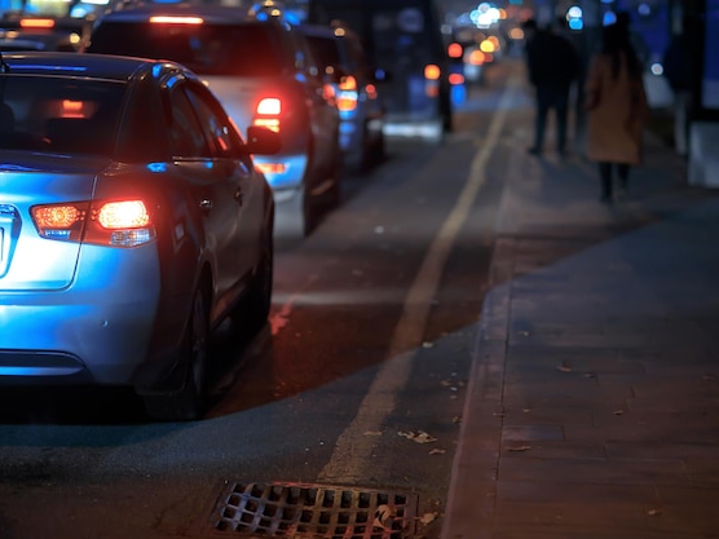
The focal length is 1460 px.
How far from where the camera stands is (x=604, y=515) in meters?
5.44

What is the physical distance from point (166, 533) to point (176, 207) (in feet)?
5.55

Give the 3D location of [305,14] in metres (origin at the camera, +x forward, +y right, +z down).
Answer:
(26.37, -0.97, -4.59)

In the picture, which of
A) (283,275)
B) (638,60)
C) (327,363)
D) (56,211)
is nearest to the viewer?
(56,211)

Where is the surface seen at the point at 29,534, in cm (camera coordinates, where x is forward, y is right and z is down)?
(544, -123, 98)

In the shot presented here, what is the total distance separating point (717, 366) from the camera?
7875mm

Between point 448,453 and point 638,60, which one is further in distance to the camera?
point 638,60

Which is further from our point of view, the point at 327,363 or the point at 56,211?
the point at 327,363

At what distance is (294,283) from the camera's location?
438 inches

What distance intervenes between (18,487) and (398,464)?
162 centimetres

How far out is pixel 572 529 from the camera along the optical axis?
529 cm

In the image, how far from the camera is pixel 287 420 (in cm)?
712

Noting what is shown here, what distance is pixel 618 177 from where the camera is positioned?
1656cm

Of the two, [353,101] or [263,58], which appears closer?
[263,58]

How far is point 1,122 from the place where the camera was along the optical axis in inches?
278

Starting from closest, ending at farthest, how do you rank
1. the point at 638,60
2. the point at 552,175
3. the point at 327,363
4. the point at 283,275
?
the point at 327,363 → the point at 283,275 → the point at 638,60 → the point at 552,175

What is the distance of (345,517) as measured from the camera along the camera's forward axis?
5766 mm

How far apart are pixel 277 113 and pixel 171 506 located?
664cm

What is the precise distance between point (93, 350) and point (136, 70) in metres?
1.67

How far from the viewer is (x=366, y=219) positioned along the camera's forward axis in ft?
49.4

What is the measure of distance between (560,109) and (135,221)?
53.4 ft

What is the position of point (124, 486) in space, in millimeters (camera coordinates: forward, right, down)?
(6030, -967, 895)

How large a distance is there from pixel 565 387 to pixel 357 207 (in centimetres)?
878
